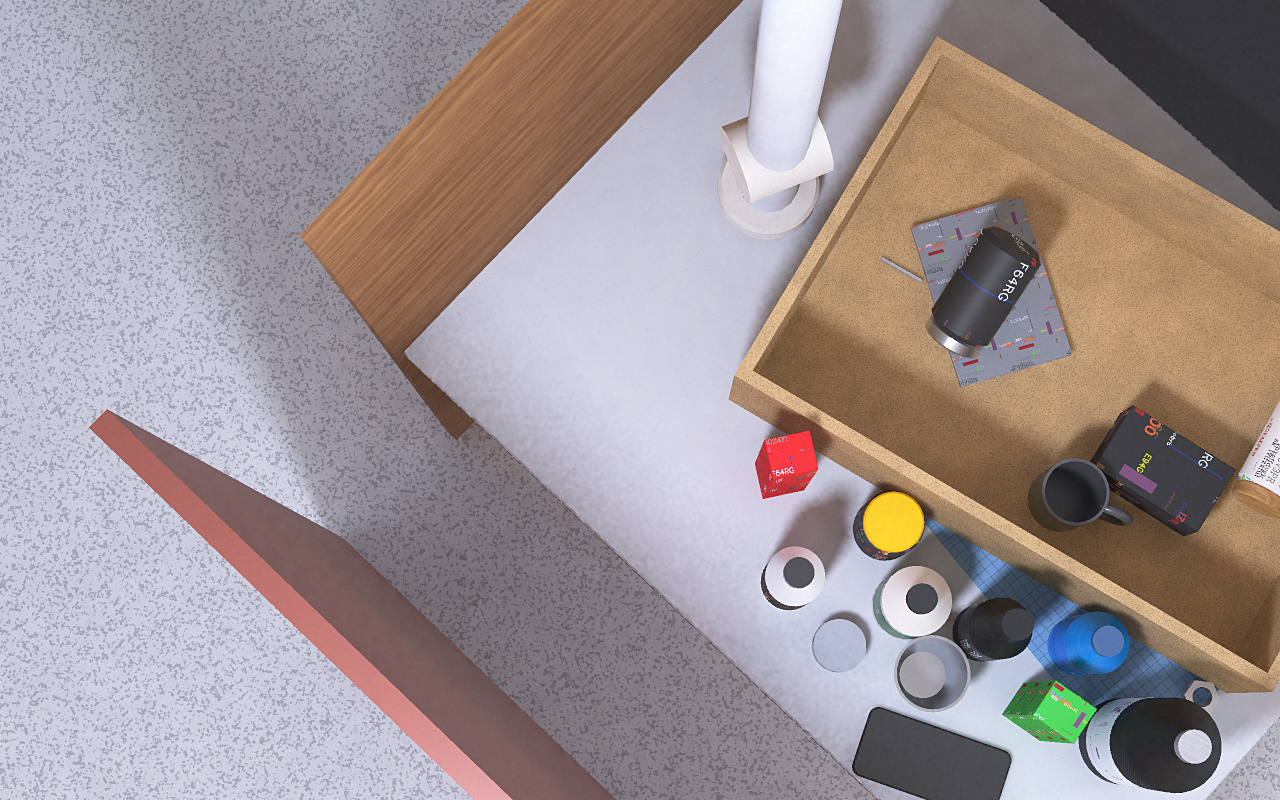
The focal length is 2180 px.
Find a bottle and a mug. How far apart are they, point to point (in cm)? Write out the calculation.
Bottle: pixel (993, 630), depth: about 208.7 cm
Mug: pixel (1073, 497), depth: about 227.9 cm
Gap across the image: about 16.5 cm
Depth gap = 227.9 - 208.7 = 19.2 cm
Distance = sqrt(gap across the image^2 + depth gap^2) = sqrt(16.5^2 + 19.2^2) = 25.3 cm
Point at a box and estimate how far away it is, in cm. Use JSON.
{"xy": [1049, 711], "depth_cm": 207.0}
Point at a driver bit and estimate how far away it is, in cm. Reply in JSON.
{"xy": [901, 269], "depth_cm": 231.4}
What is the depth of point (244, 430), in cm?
301.6
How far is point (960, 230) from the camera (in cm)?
231.4
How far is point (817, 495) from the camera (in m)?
2.289
